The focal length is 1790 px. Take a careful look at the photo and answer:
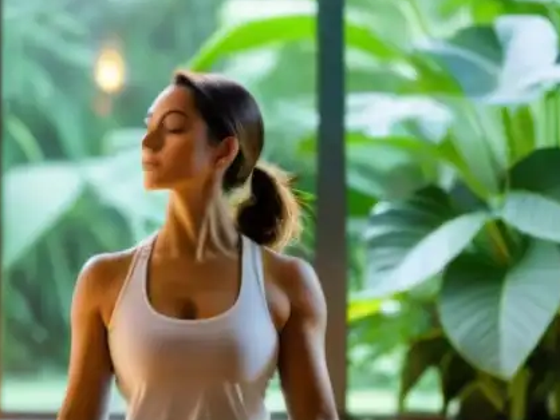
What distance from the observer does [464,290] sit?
456cm

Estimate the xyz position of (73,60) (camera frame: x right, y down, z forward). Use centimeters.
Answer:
(-59, -43, 508)

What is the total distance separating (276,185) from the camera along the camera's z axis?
3.05 metres

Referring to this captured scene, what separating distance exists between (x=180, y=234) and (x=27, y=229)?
2.14 meters

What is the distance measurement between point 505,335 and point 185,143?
5.58ft

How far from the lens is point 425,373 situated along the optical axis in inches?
197

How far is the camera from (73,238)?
503 centimetres

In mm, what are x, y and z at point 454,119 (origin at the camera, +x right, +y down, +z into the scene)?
(479, -248, 4959)

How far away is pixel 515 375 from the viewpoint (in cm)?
480

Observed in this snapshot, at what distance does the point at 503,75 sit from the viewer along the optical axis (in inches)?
183

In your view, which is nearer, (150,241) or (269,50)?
(150,241)

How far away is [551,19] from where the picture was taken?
5.07 m

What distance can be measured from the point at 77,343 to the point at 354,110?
2.26m

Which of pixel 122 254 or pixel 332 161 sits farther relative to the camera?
pixel 332 161

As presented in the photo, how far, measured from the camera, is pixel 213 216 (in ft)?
9.67

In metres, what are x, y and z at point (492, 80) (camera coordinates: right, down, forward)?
(0.56, -0.34, 4.77)

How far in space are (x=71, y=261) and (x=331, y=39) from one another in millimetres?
959

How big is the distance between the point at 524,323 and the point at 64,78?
153 centimetres

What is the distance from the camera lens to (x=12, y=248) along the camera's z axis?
16.4ft

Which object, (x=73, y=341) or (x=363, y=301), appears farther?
(x=363, y=301)

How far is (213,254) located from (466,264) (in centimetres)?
182
